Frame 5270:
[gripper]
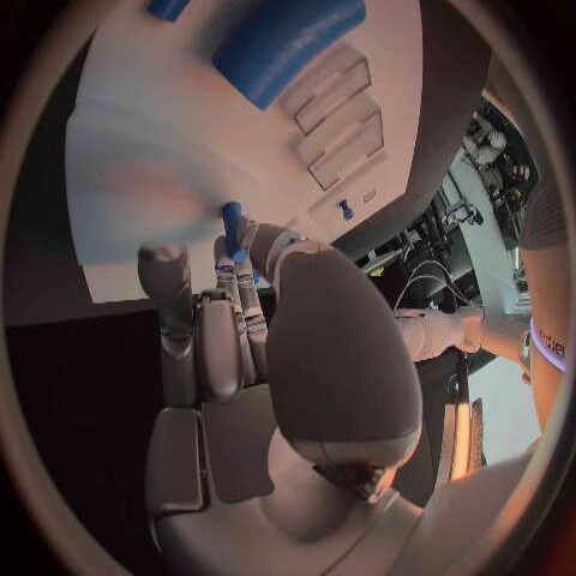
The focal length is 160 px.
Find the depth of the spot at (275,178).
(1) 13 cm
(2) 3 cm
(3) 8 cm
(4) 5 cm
(1) 13 cm

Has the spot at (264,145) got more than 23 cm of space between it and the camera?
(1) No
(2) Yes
(1) No

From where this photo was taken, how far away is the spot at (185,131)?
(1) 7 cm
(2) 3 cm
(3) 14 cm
(1) 7 cm

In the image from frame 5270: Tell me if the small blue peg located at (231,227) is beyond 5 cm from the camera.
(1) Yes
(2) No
(1) Yes

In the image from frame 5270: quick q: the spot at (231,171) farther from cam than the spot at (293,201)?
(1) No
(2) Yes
(1) No

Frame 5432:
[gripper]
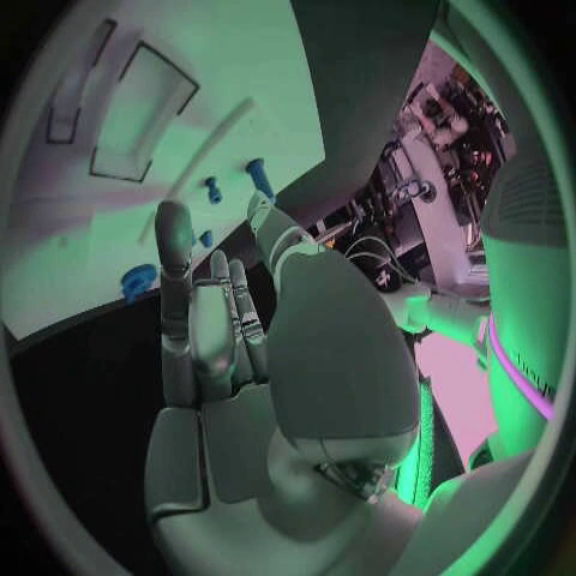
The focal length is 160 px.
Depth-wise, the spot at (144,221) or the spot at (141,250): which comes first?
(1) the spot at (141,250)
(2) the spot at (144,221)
(2) the spot at (144,221)

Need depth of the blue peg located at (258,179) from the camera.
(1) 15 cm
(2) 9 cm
(1) 15 cm

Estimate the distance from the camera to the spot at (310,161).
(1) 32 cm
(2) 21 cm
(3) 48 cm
(2) 21 cm

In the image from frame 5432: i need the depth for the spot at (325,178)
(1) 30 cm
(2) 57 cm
(1) 30 cm

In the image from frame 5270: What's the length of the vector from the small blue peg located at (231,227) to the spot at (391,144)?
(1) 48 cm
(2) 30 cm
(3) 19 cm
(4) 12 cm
(3) 19 cm

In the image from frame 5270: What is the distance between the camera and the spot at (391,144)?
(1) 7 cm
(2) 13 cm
(2) 13 cm

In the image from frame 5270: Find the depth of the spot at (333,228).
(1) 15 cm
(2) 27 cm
(2) 27 cm

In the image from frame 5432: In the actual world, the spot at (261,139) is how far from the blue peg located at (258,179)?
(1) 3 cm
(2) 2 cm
(1) 3 cm

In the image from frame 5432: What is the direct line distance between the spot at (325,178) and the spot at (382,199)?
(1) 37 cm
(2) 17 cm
(1) 37 cm

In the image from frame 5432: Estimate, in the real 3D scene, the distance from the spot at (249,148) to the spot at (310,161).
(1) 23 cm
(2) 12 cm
(2) 12 cm

